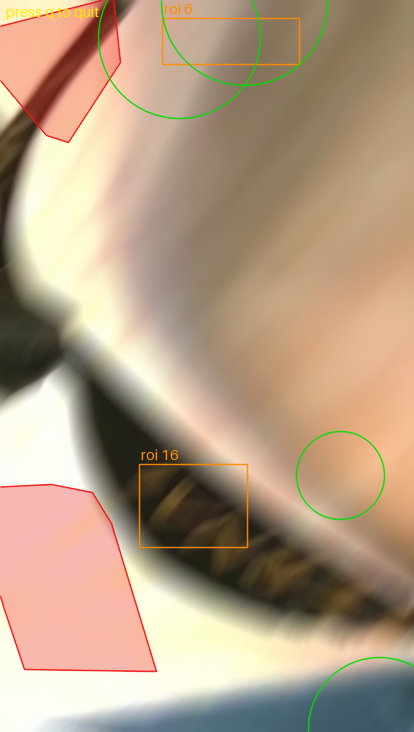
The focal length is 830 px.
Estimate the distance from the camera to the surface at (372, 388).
Approx. 11.7 centimetres
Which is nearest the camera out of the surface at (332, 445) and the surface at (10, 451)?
The surface at (332, 445)
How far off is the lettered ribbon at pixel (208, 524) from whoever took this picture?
Approx. 14.0 centimetres
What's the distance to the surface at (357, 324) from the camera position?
Approx. 11.6 centimetres
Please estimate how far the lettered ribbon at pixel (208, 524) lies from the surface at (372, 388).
Approx. 4.0 centimetres
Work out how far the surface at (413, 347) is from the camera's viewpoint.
Approx. 10.9 centimetres
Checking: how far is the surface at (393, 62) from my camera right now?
Approx. 9.9 centimetres
